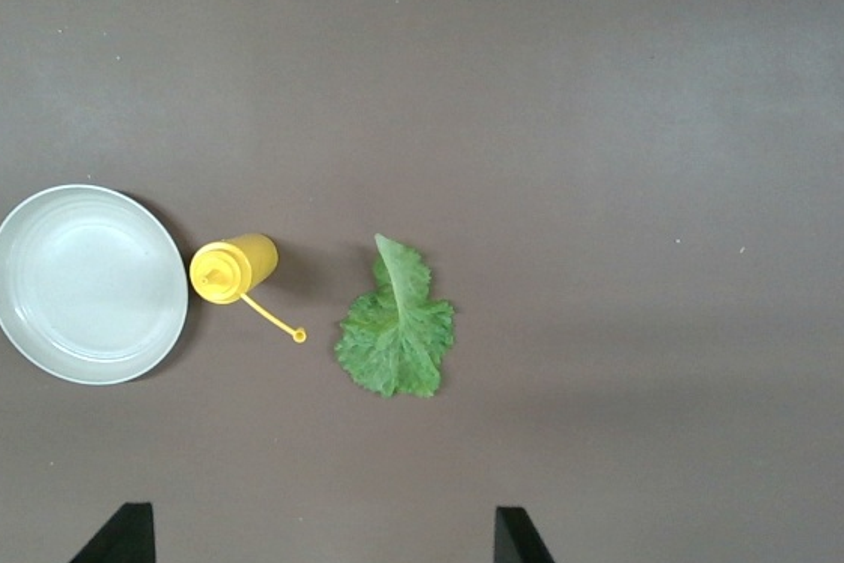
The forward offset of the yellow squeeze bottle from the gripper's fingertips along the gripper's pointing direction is 27.5 centimeters.
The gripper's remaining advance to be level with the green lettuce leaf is 41.0 centimeters.
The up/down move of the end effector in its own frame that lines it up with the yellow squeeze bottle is 5.7 centimeters up.
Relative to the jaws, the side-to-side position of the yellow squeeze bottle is 8.5 centimeters to the left.
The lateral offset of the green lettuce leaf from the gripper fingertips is 4.4 centimeters to the right.
